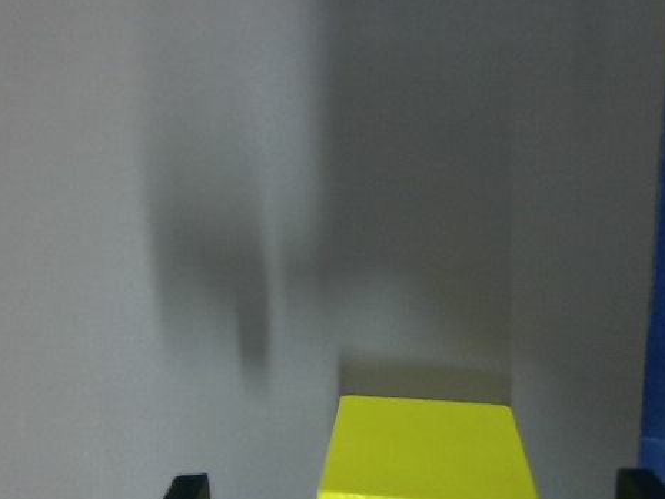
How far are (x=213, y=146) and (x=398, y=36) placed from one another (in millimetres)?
60

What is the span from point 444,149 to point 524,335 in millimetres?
60

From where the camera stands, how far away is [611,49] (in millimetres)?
171

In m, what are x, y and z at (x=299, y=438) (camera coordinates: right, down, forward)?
(-0.010, 0.059, 0.212)

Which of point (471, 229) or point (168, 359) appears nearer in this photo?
point (471, 229)

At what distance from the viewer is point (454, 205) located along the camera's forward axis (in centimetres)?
18.7

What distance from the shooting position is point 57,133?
196 mm

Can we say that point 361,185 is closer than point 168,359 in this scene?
Yes

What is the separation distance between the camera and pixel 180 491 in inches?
5.40

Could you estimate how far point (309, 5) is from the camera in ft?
0.584

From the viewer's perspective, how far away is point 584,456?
20.1 cm

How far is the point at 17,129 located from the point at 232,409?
0.105 meters

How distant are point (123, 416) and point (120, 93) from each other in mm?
101

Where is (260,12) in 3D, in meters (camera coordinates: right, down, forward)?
(-0.019, -0.064, 0.180)

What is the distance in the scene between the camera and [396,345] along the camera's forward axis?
0.200m

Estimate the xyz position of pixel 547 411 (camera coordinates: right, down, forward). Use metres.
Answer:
(0.065, 0.049, 0.199)

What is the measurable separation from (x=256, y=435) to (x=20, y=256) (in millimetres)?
91

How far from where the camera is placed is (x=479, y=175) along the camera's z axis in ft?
0.604

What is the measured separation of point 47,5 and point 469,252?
136mm

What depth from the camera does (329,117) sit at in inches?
7.30
